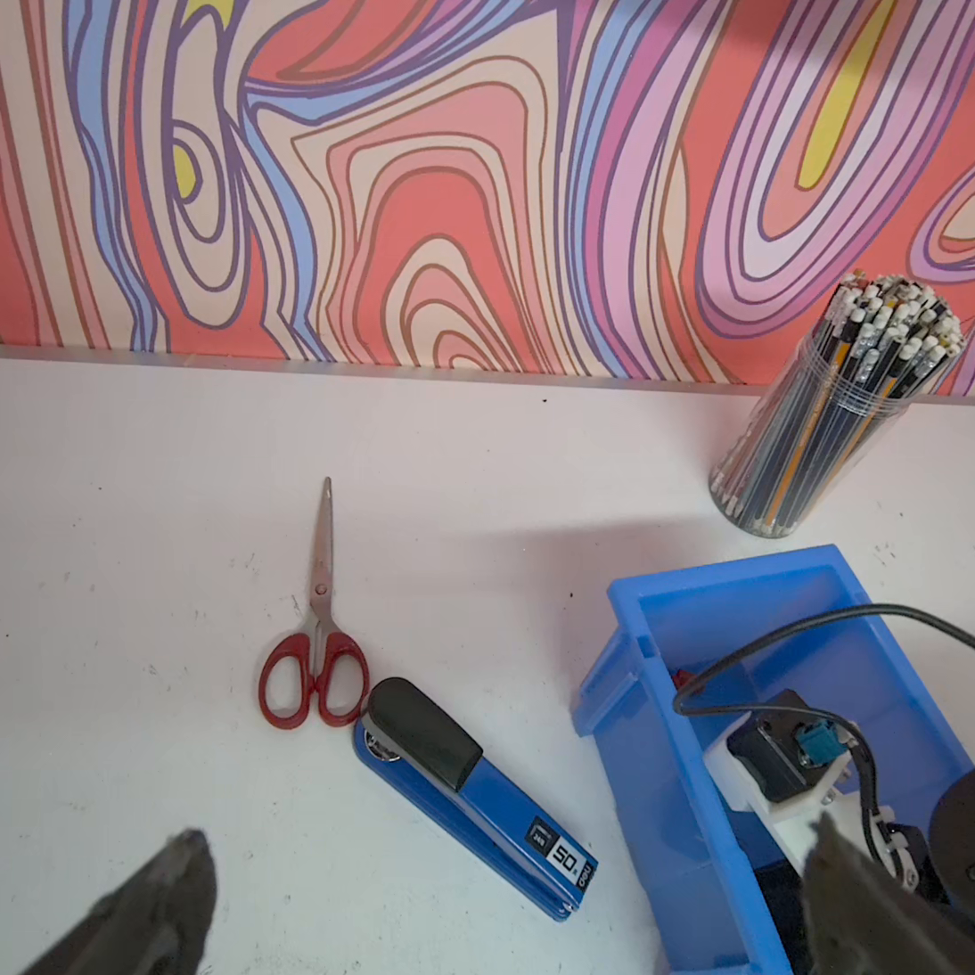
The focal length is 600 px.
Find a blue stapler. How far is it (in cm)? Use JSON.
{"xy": [417, 748], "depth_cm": 30.0}
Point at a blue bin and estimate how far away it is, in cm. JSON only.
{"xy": [690, 614], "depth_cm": 35.3}
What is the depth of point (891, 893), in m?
0.078
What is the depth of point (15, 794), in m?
0.306
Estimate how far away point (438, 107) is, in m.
0.413
